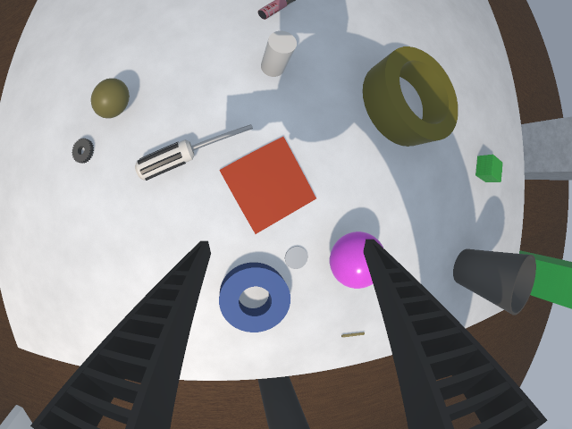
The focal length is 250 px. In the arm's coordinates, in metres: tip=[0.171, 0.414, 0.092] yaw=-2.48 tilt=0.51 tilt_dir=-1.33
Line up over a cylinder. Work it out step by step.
Cylinder: at (278, 53)
Spot straight below the gripper: (255, 218)
Error right in the picture ~ 0.014 m
Error up in the picture ~ 0.146 m
Picture right, in the arm's axes = (cos(yaw), sin(yaw)) = (cos(-2.48), sin(-2.48)) = (-0.789, -0.614)
Picture up, in the arm's axes = (-sin(yaw), cos(yaw)) = (0.614, -0.789)
Move = error right * picture right + error up * picture up = 0.014 * (-0.789, -0.614) + 0.146 * (0.614, -0.789) = (0.079, -0.124) m
Target = tip + move = (0.171, 0.414) + (0.079, -0.124) = (0.250, 0.290) m
Distance to move = sqrt(0.079**2 + (-0.124)**2) = 0.147 m
Already lined up (within 0.02 m)? 0.147 >= 0.02, so no
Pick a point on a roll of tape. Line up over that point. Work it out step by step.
Roll of tape: at (262, 313)
Spot straight below the gripper: (255, 218)
Error right in the picture ~ 0.001 m
Error up in the picture ~ -0.093 m
Picture right, in the arm's axes = (cos(yaw), sin(yaw)) = (cos(-2.48), sin(-2.48)) = (-0.789, -0.614)
Picture up, in the arm's axes = (-sin(yaw), cos(yaw)) = (0.614, -0.789)
Move = error right * picture right + error up * picture up = 0.001 * (-0.789, -0.614) + (-0.093) * (0.614, -0.789) = (-0.058, 0.073) m
Target = tip + move = (0.171, 0.414) + (-0.058, 0.073) = (0.113, 0.487) m
Distance to move = sqrt((-0.058)**2 + 0.073**2) = 0.093 m
Already lined up (within 0.02 m)? 0.093 >= 0.02, so no
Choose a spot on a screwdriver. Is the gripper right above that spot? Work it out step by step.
Screwdriver: at (175, 155)
Spot straight below the gripper: (255, 218)
Error right in the picture ~ -0.072 m
Error up in the picture ~ 0.059 m
Picture right, in the arm's axes = (cos(yaw), sin(yaw)) = (cos(-2.48), sin(-2.48)) = (-0.789, -0.614)
Picture up, in the arm's axes = (-sin(yaw), cos(yaw)) = (0.614, -0.789)
Move = error right * picture right + error up * picture up = -0.072 * (-0.789, -0.614) + 0.059 * (0.614, -0.789) = (0.093, -0.002) m
Target = tip + move = (0.171, 0.414) + (0.093, -0.002) = (0.264, 0.412) m
Distance to move = sqrt(0.093**2 + (-0.002)**2) = 0.093 m
Lined up (within 0.02 m)? 0.093 >= 0.02, so no
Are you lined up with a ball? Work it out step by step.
Ball: at (351, 260)
Spot straight below the gripper: (255, 218)
Error right in the picture ~ 0.079 m
Error up in the picture ~ -0.036 m
Picture right, in the arm's axes = (cos(yaw), sin(yaw)) = (cos(-2.48), sin(-2.48)) = (-0.789, -0.614)
Picture up, in the arm's axes = (-sin(yaw), cos(yaw)) = (0.614, -0.789)
Move = error right * picture right + error up * picture up = 0.079 * (-0.789, -0.614) + (-0.036) * (0.614, -0.789) = (-0.084, -0.020) m
Target = tip + move = (0.171, 0.414) + (-0.084, -0.020) = (0.087, 0.394) m
Distance to move = sqrt((-0.084)**2 + (-0.020)**2) = 0.086 m
Lined up (within 0.02 m)? 0.086 >= 0.02, so no
